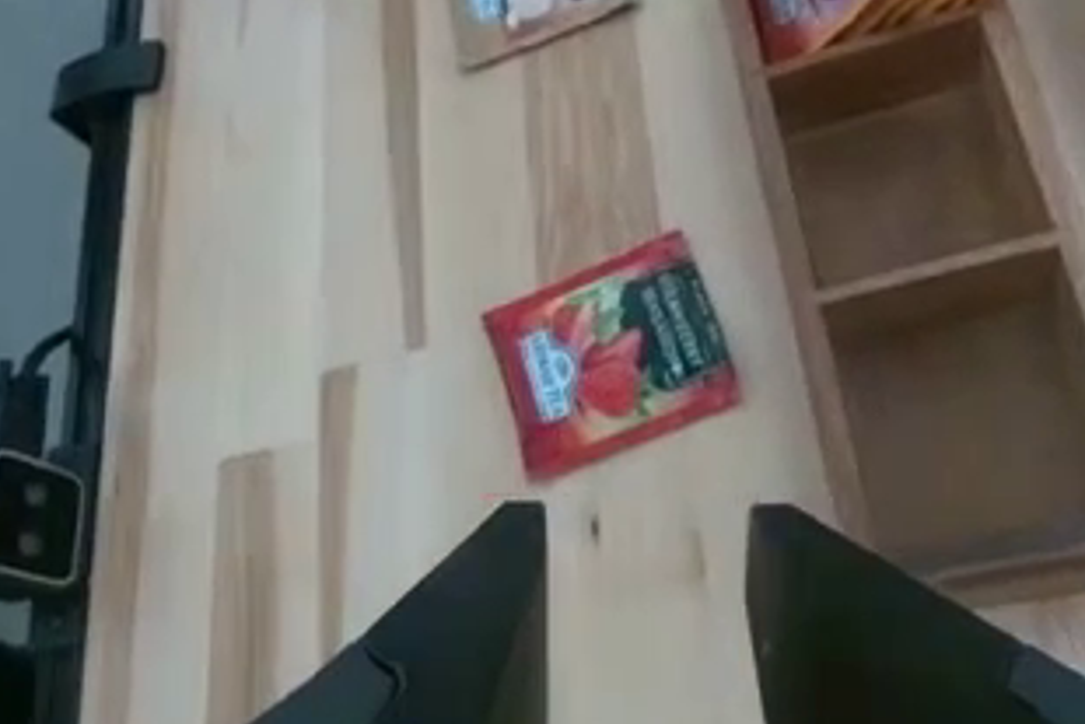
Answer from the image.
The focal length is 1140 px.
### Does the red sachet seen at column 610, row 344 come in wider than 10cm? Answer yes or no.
No

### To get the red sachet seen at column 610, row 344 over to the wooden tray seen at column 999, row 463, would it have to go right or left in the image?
Right

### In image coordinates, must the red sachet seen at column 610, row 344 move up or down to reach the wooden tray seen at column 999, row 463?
Down

